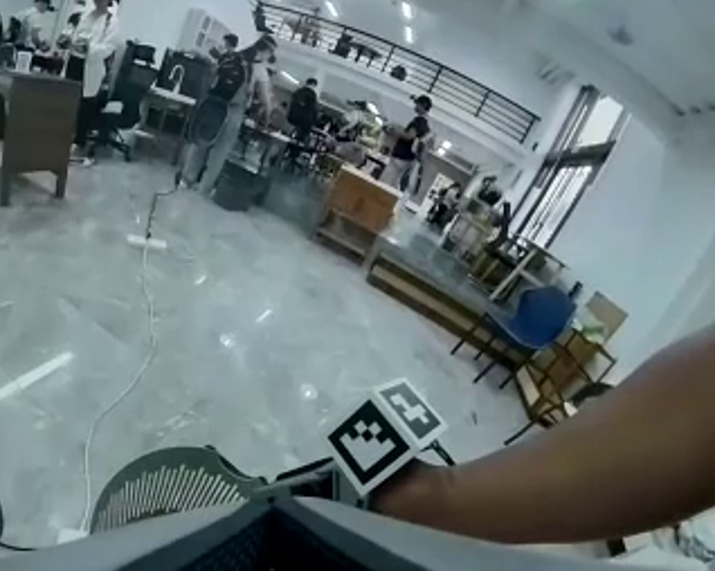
For my depth test, please say which of pixel (237, 318) and pixel (412, 324) is the farther object. Pixel (412, 324)
how much farther is pixel (392, 273) compared to pixel (394, 497)
Give it in metres. Approx. 2.9m
distance pixel (189, 37) and pixel (412, 324)
Give it in metres. Approx. 5.0m
depth from camera for pixel (369, 322)
Give it in metres. Approx. 2.3m
Camera distance of pixel (189, 37)? Give it in metres. Approx. 4.0m
How far away does pixel (250, 309) sit from the point where this was shot? Give it in metres. Approx. 1.7m
How far are pixel (392, 273) and pixel (369, 322) from each other? Give it in metres. Approx. 1.0m
